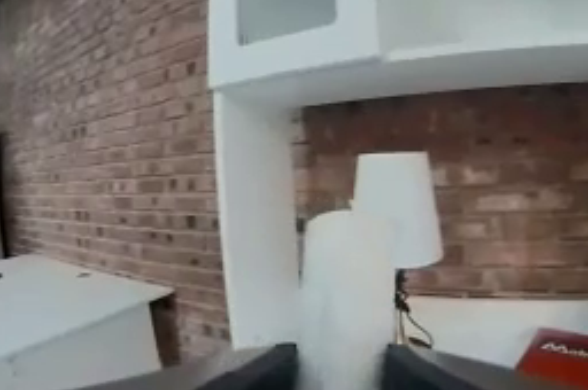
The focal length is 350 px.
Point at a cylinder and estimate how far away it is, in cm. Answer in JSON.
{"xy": [343, 347], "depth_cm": 10.0}
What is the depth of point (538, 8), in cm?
59.8
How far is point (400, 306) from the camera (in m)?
0.574
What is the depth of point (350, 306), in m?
0.103
